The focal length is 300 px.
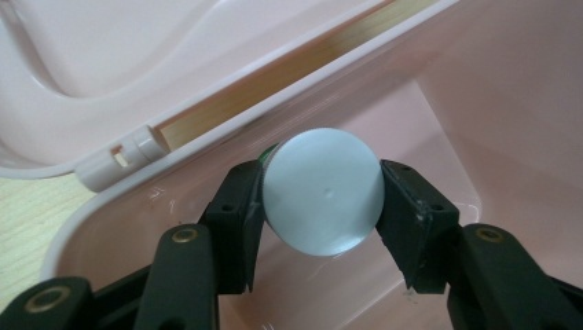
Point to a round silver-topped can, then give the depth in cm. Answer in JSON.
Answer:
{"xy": [323, 191], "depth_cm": 9.3}

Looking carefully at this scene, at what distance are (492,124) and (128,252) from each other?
0.216 meters

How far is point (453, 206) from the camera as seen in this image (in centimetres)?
7.3

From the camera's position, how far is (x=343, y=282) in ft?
0.713

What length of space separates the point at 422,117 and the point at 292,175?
17.6 cm

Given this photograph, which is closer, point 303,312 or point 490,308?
point 490,308

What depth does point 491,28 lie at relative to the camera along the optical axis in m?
0.159

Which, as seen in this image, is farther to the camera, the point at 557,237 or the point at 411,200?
the point at 557,237

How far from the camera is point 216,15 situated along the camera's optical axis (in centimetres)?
10.1

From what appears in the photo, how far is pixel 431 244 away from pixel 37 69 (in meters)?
0.126

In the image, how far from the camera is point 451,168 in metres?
0.236

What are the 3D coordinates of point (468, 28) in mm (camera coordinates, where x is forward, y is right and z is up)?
(168, 100, 78)

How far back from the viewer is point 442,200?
77 mm

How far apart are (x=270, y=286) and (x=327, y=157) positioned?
14.5 centimetres

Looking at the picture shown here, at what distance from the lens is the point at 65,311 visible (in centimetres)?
5.0

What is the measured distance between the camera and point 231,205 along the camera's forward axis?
0.075 metres

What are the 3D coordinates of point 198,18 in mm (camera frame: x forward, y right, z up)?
(103, -32, 51)

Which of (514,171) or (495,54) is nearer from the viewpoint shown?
(495,54)
